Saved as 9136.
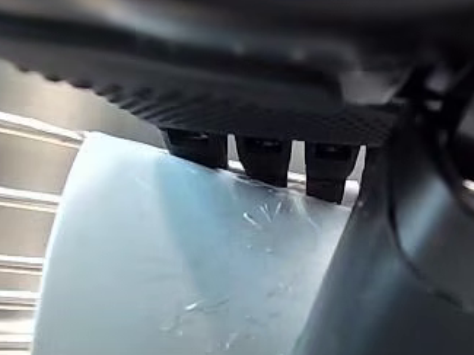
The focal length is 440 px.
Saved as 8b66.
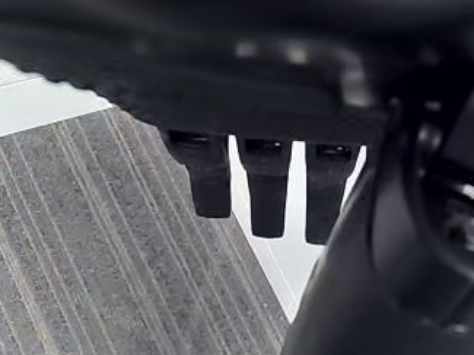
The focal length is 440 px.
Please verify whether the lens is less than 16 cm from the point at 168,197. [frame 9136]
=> Yes.
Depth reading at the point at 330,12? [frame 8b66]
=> 4.8 cm.
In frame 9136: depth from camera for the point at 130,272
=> 9.4 cm.
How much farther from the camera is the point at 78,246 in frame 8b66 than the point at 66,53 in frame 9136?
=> 58.2 cm.
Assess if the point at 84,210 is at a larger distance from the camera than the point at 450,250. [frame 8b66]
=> Yes.
